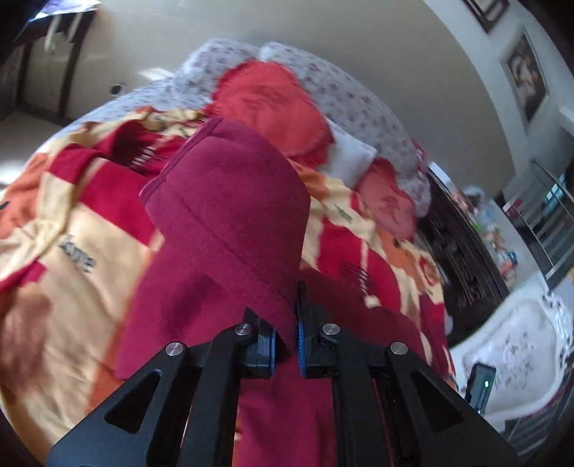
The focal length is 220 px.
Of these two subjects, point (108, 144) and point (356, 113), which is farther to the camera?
point (356, 113)

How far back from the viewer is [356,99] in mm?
718

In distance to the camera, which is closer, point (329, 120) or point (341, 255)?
point (341, 255)

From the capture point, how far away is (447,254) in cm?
100.9

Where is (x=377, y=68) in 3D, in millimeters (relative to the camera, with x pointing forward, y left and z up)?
(802, -470, 835)

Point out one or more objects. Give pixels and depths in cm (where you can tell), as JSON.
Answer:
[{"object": "red cushion", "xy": [273, 108], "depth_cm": 56.1}, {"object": "maroon shirt", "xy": [287, 413]}, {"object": "white pillow", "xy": [350, 158], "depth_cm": 72.5}, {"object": "blanket", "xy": [83, 237]}]

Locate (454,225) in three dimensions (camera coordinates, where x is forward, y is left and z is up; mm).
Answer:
(1010, -1000, 55)

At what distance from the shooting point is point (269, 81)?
56.1 cm

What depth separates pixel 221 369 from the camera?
0.058 m

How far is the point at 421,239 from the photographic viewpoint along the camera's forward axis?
118.8 centimetres

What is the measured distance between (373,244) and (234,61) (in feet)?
2.426

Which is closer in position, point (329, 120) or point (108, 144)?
point (108, 144)

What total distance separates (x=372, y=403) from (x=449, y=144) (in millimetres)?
1672

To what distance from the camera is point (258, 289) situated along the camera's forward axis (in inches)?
3.48

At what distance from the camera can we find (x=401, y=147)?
33.60 inches

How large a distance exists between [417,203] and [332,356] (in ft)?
3.918

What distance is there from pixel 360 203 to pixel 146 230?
0.512 m

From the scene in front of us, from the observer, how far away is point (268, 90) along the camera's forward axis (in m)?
0.558
